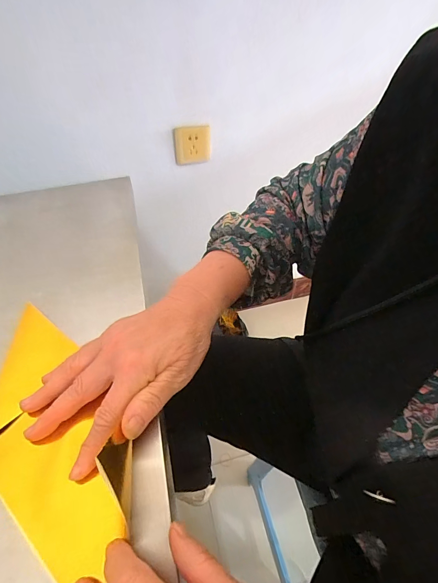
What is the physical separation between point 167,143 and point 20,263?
1.557 feet

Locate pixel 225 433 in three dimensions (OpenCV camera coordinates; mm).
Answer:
(9, 217, 480)

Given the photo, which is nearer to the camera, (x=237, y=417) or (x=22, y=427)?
(x=22, y=427)

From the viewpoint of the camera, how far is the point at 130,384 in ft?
0.78

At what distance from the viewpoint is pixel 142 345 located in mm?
252

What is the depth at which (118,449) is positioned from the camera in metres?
0.22

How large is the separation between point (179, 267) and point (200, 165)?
35.1cm

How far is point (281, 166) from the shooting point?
898mm

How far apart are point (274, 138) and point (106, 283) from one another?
0.66 meters

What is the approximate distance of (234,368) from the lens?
0.49 metres

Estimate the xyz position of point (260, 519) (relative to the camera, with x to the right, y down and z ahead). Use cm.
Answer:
(10.8, 59.4, 81.8)

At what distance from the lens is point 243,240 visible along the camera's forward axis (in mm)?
331

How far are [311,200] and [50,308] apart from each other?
0.987 feet

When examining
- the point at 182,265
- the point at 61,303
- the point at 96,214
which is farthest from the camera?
the point at 182,265

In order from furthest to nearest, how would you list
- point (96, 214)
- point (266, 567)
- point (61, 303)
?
point (266, 567) → point (96, 214) → point (61, 303)

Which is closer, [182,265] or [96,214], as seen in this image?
[96,214]

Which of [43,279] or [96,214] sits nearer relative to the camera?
[43,279]

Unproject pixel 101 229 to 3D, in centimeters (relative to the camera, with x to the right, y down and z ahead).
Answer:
(-15.9, -8.4, 42.6)

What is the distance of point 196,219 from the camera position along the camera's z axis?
96.5 cm

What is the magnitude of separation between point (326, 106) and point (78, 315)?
2.533ft

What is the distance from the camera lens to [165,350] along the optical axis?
25.2 centimetres

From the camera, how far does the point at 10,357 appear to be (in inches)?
11.66

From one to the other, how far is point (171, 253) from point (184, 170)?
0.28m
